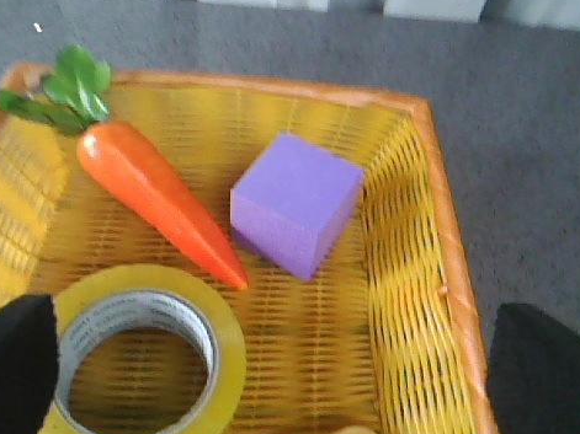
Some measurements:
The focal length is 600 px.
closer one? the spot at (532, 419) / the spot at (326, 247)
the spot at (532, 419)
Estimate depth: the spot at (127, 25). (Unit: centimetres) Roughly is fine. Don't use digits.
fifty-three centimetres
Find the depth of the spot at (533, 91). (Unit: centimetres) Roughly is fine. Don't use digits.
fifty-five centimetres
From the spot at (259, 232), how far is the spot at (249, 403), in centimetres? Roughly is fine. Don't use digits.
ten centimetres
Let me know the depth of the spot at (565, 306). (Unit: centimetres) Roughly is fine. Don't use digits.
forty-two centimetres
